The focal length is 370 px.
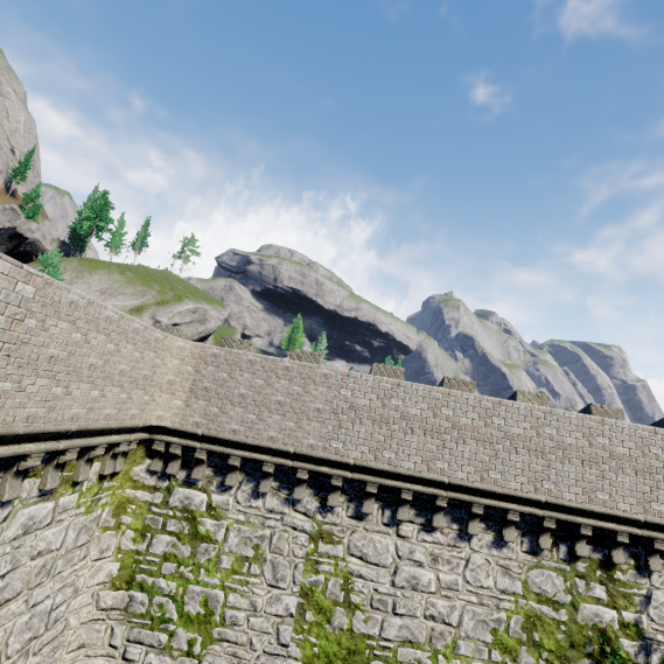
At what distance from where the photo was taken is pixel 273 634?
1033cm

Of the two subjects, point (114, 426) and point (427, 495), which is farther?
point (427, 495)

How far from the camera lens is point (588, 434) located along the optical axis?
35.7 ft

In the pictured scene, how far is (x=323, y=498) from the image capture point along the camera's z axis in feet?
36.2

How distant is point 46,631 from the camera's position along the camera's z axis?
8859 millimetres

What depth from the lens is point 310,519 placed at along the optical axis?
35.8 ft

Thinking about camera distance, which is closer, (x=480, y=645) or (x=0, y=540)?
(x=0, y=540)

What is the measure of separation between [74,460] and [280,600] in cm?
653

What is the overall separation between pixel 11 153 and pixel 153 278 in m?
41.8

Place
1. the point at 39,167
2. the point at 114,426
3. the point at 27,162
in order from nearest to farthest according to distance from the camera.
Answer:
the point at 114,426, the point at 27,162, the point at 39,167

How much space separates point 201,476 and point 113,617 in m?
4.13

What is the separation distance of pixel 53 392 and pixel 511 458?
11195 millimetres

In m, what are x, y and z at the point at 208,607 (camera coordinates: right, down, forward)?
(-3.35, 7.45, 10.47)

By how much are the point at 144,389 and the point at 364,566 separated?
777 cm

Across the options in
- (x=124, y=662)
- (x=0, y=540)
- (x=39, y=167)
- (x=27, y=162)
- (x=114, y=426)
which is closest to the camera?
(x=0, y=540)

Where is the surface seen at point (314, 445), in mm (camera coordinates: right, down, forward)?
(-498, 3233, 10862)

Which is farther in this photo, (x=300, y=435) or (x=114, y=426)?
(x=300, y=435)

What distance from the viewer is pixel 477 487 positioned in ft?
34.6

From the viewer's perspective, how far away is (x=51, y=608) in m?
8.90

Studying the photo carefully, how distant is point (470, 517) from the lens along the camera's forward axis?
1078 cm

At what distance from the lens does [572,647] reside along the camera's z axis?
10.2 metres

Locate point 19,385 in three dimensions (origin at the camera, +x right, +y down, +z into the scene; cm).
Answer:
(-506, 86, 612)

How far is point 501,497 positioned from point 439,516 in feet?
5.90
